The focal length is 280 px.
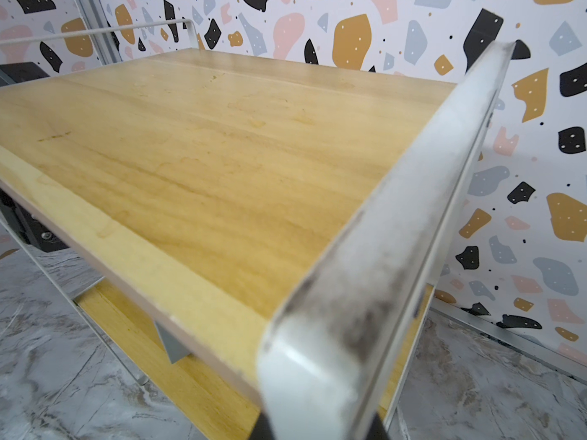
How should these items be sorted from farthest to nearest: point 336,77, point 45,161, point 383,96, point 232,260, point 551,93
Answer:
point 551,93
point 336,77
point 383,96
point 45,161
point 232,260

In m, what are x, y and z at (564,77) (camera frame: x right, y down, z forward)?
(0.262, -0.128, 0.244)

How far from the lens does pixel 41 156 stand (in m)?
0.127

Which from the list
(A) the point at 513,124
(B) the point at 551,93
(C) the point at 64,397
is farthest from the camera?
(C) the point at 64,397

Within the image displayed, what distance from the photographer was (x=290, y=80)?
193 millimetres

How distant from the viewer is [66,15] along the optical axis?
596 mm

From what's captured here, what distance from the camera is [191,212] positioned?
89 millimetres

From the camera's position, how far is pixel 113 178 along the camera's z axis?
109 mm

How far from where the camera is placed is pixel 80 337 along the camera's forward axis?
17.78 inches

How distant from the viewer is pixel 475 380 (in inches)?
13.71

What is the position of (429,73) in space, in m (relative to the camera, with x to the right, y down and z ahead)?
(0.160, -0.161, 0.313)

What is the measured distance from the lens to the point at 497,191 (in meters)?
0.329

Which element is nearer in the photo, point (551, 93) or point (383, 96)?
point (383, 96)

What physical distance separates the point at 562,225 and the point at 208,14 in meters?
0.573

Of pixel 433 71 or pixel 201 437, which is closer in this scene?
pixel 433 71

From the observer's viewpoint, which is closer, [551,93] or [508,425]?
[551,93]

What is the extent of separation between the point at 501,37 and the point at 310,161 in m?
0.293

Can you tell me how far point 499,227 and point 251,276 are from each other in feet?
1.305

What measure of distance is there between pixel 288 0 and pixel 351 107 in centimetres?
31.4

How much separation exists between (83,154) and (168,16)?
0.518 metres

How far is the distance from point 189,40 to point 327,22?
0.285 meters

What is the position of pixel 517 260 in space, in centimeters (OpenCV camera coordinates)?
(30.3, 5.0, 35.5)

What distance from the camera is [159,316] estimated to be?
2.61 inches
